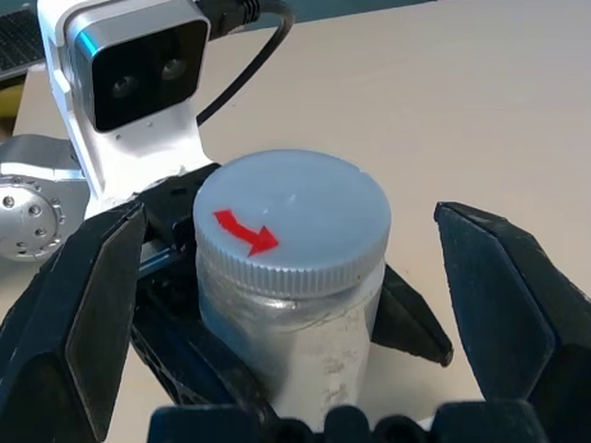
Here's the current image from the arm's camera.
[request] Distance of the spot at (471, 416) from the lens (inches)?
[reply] 2.5 inches
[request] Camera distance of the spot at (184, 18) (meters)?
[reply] 0.161 meters
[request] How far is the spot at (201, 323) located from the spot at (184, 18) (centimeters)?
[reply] 9.9 centimeters
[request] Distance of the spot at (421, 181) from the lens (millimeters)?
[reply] 427 millimeters
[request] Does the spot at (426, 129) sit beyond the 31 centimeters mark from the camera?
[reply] Yes
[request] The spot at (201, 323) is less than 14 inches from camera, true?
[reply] Yes
